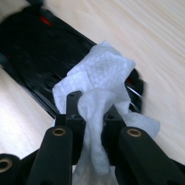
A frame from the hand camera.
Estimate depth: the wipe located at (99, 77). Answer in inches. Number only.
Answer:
3.5
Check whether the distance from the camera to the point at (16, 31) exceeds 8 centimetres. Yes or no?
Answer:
yes
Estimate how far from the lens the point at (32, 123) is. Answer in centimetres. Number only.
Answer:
14.6
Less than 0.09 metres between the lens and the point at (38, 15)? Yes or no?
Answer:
no
